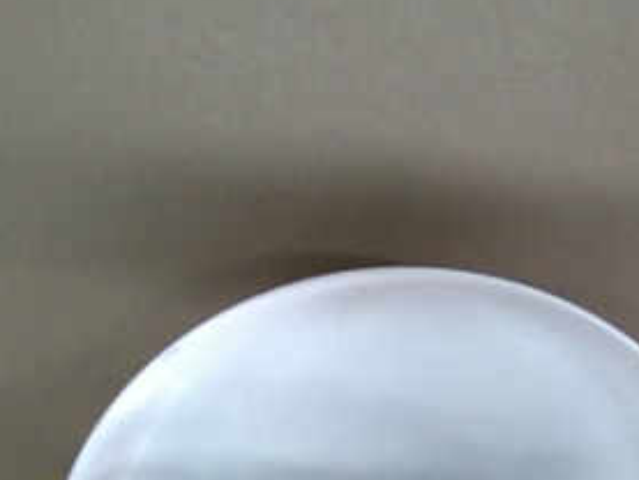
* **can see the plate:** Yes.
